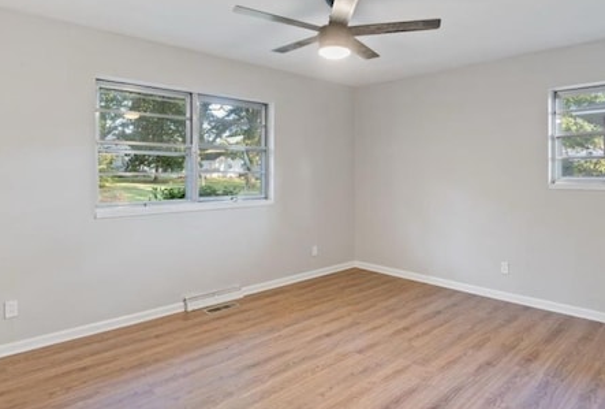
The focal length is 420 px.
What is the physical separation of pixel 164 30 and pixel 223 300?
2.56 meters

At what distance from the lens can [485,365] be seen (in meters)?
2.89

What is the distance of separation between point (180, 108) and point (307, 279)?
2461mm

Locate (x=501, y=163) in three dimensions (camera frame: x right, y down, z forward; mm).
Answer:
(2061, -425, 4268)

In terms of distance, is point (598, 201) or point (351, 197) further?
point (351, 197)

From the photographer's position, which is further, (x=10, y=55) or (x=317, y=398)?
(x=10, y=55)

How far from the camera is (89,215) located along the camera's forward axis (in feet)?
11.5

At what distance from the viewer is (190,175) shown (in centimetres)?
419

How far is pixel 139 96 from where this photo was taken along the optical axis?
3812 millimetres

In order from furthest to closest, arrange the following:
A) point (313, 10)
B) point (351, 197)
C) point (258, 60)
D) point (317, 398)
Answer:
point (351, 197) → point (258, 60) → point (313, 10) → point (317, 398)

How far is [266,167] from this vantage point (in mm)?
4808

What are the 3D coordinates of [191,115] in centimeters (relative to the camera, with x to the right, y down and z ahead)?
(-108, -87, 413)

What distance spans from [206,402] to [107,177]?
213 cm

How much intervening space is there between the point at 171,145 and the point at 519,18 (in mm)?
3142

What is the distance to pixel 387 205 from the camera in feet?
17.7

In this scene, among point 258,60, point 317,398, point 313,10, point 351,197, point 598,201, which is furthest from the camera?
point 351,197

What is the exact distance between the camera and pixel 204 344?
10.9 feet

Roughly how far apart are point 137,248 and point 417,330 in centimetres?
252

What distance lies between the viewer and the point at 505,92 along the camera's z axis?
13.7ft

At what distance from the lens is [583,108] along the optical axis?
379cm

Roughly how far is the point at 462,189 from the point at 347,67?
1.85m

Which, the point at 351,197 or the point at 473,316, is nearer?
the point at 473,316

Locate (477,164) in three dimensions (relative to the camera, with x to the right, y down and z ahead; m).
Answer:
(1.89, -0.43, 4.46)
